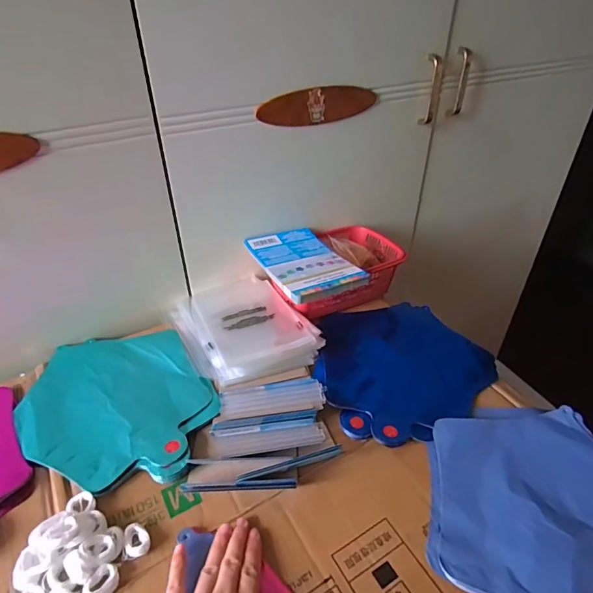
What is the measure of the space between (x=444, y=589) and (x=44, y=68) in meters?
0.846

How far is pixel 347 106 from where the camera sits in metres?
0.657

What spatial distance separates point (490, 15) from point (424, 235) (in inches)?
27.90

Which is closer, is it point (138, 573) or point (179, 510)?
point (138, 573)

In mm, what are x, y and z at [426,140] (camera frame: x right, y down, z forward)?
(235, -282, 776)

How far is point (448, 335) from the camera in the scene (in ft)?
2.088

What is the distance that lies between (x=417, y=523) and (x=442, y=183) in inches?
51.61

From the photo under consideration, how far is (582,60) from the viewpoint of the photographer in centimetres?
99.4

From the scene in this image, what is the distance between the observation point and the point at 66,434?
497 mm

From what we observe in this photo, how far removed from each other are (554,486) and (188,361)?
0.448 meters

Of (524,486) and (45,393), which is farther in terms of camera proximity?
(45,393)

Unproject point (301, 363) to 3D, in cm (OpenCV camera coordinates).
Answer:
(0.7, 8.9, 57.6)

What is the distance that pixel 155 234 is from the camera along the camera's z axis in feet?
2.372

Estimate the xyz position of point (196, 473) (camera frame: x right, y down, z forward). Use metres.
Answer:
(-0.109, 0.191, 0.465)

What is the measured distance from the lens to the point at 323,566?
0.392 meters

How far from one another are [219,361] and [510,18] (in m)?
1.169

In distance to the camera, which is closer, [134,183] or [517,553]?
[517,553]

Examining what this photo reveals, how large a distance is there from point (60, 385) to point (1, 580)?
230 mm

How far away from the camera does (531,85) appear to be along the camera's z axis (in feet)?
3.673

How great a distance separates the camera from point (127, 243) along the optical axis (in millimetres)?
711

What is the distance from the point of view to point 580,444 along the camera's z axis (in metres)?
0.486

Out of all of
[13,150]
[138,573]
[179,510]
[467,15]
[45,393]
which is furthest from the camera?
[467,15]

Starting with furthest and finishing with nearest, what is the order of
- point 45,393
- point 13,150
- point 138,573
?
point 45,393
point 13,150
point 138,573
